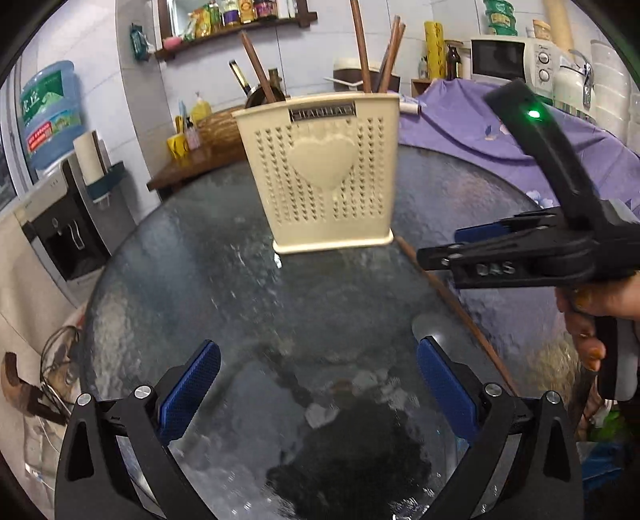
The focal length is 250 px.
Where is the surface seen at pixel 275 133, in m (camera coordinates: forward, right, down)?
(0.179, -0.037, -0.112)

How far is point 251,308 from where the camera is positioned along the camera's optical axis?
0.219 meters

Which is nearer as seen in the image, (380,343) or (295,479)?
(295,479)

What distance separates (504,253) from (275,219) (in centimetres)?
20.6

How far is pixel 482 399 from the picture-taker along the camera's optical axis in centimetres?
6.1

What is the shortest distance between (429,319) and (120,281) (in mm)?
403

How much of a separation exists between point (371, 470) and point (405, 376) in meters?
0.071

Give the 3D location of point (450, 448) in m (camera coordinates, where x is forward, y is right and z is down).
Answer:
(0.109, 0.083, 0.114)

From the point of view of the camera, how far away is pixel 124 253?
33.7 centimetres

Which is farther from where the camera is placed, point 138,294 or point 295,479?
point 138,294

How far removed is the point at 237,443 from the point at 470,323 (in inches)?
7.89

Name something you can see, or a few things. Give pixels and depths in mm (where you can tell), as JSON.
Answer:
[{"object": "round textured-glass counter", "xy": [224, 303]}, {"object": "dark-handled utensil", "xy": [239, 78], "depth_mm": 193}]

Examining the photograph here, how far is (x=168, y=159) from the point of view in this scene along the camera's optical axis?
34.48 inches

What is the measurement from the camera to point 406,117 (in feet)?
2.292

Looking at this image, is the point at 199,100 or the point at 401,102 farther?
the point at 199,100

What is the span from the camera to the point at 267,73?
0.885 m

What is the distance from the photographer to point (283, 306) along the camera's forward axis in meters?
0.216

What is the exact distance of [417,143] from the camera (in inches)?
27.96
